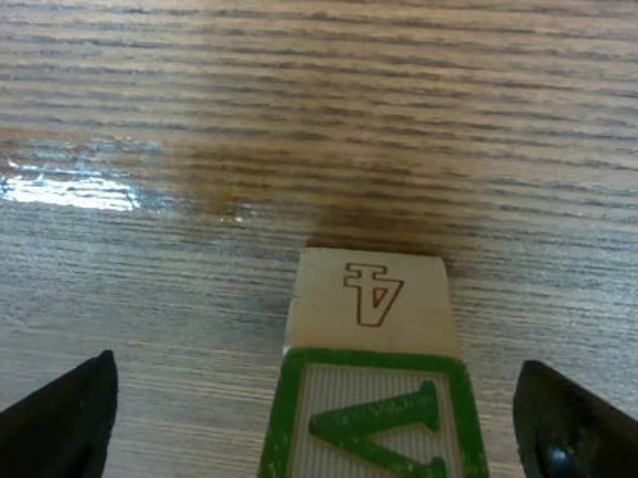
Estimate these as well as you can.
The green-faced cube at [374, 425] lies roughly 2.7 cm from the fingertips.
